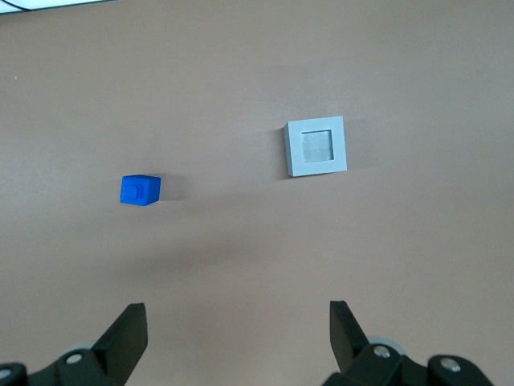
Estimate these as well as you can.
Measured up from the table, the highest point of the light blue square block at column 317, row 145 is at 81 millimeters.
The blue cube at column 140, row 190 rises 72 millimeters from the table.
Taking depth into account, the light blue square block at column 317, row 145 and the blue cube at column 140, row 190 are 304 millimeters apart.
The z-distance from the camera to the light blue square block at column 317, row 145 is 511 millimeters.
